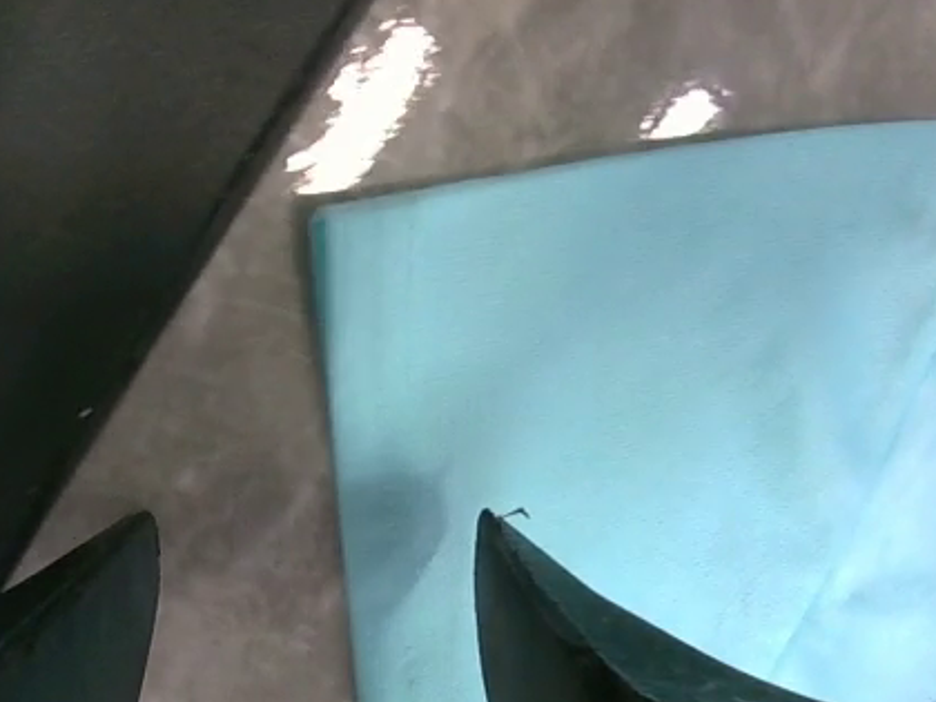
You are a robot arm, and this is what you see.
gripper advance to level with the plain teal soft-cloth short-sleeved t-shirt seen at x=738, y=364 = 0.031 metres
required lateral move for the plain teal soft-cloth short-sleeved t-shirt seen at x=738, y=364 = right
